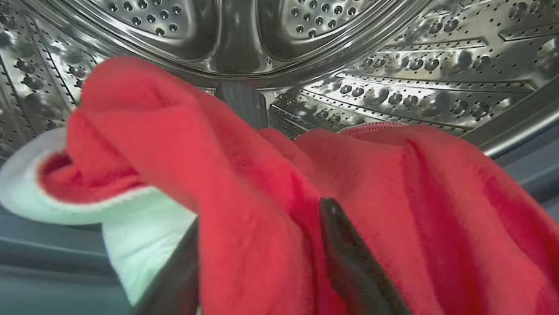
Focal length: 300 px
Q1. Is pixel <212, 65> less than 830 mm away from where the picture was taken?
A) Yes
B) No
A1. A) Yes

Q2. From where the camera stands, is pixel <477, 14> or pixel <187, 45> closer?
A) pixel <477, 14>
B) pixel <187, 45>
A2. A) pixel <477, 14>

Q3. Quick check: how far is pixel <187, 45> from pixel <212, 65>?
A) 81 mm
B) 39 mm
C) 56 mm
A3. B) 39 mm

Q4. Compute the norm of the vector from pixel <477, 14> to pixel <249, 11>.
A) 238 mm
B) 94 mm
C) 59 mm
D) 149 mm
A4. A) 238 mm

